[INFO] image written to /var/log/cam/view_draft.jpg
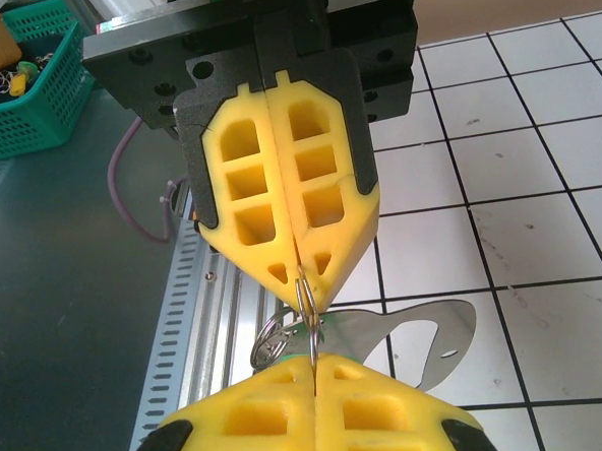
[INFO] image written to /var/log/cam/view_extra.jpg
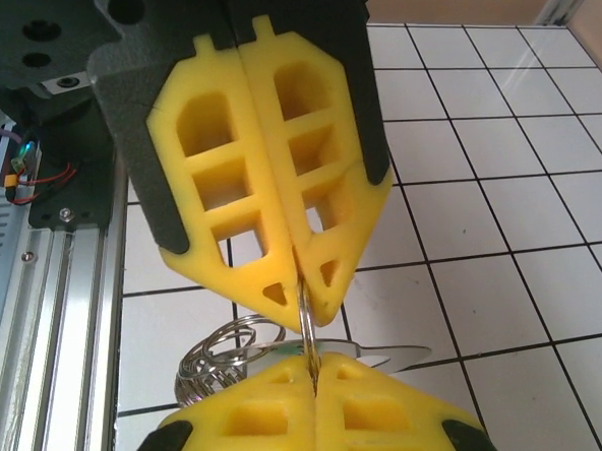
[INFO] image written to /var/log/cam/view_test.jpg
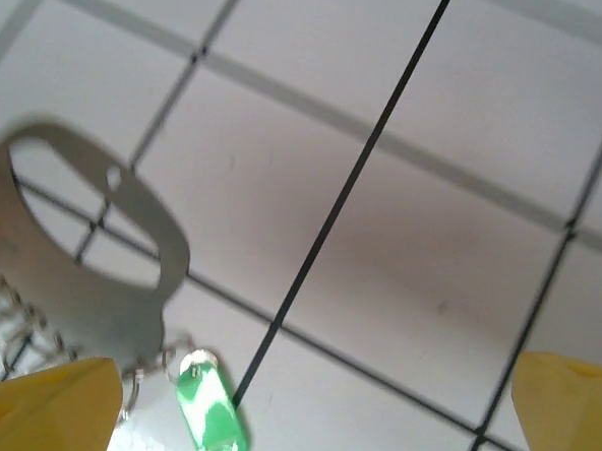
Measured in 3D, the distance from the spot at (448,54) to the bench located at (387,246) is 4.0 inches.
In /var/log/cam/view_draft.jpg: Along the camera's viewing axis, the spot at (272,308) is 15.8 inches out.
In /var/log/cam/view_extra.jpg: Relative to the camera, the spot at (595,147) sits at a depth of 21.1 inches.
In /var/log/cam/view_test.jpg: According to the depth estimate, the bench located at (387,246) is 7.3 inches from the camera.
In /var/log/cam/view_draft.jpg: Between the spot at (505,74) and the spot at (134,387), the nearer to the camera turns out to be the spot at (134,387).
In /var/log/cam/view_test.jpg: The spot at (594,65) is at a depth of 7.6 inches.
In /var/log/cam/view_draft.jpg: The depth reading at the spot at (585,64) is 19.8 inches.
